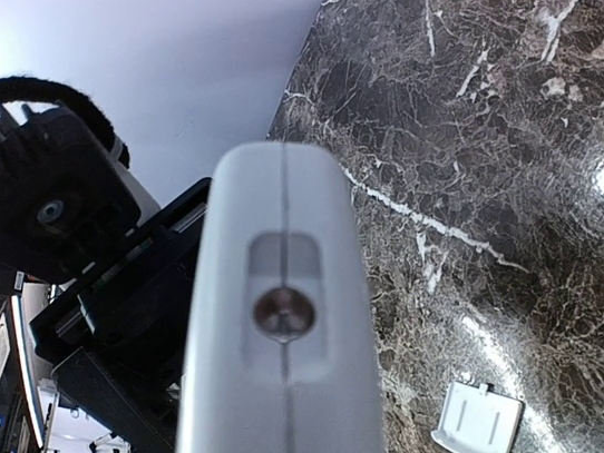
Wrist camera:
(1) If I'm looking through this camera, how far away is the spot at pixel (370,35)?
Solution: 37.4 cm.
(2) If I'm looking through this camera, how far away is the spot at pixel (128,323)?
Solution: 12.2 cm.
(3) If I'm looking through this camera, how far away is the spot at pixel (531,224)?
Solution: 17.1 cm.
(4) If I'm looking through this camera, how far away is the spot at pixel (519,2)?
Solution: 19.0 cm.
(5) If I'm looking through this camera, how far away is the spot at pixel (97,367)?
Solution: 10.6 cm.
